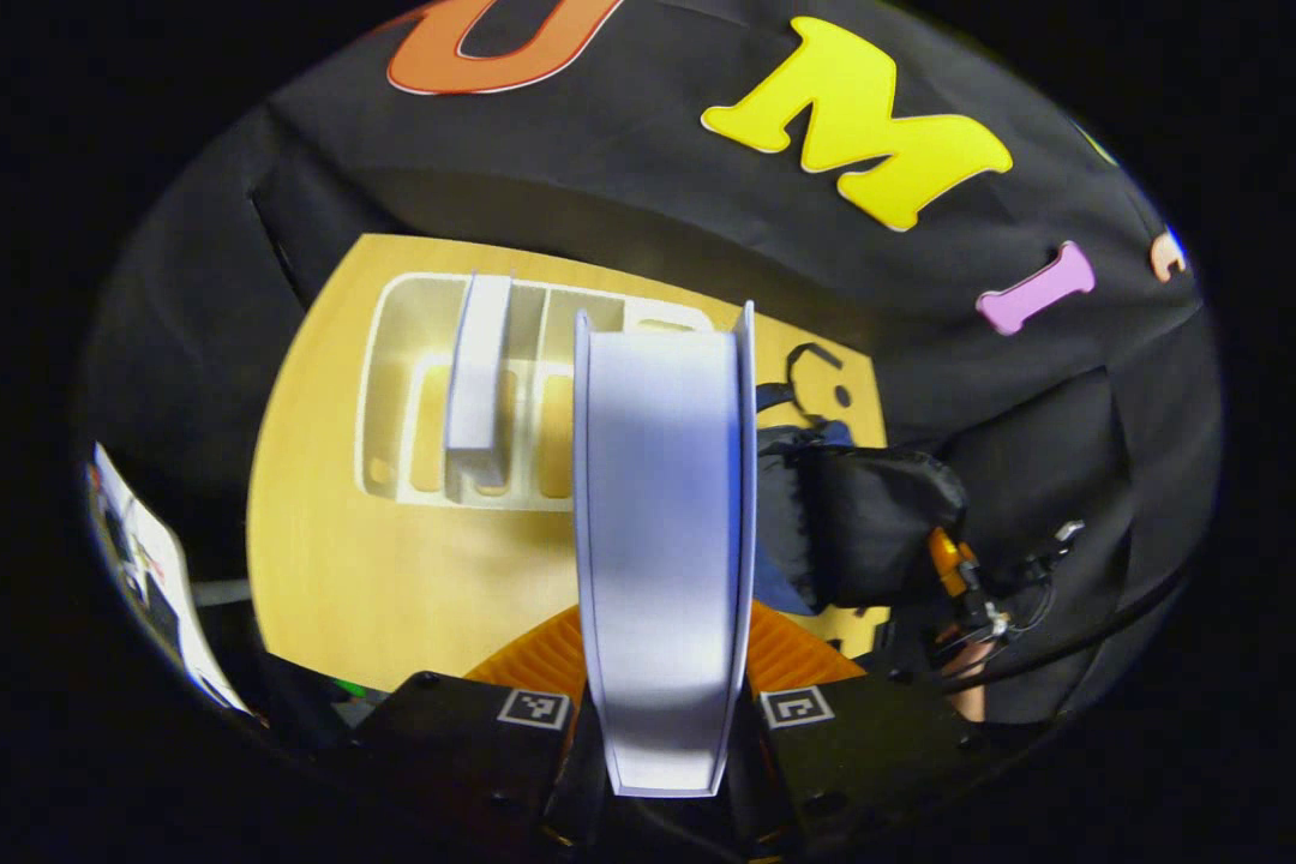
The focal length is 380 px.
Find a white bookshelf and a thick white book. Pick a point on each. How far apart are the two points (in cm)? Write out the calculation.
White bookshelf: pixel (424, 396), depth ≈ 42.3 cm
Thick white book: pixel (664, 528), depth ≈ 8.9 cm
Gap in the image plane ≈ 32.2 cm
Depth gap = 42.3 - 8.9 = 33.4 cm
Straight-line distance = √(gap in the image plane² + depth gap²) = √(32.2² + 33.4²) = 46.4 cm
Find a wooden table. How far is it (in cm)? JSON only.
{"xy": [375, 587], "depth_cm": 33.5}
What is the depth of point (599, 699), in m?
0.080
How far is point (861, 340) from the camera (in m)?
0.732
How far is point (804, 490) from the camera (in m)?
0.561
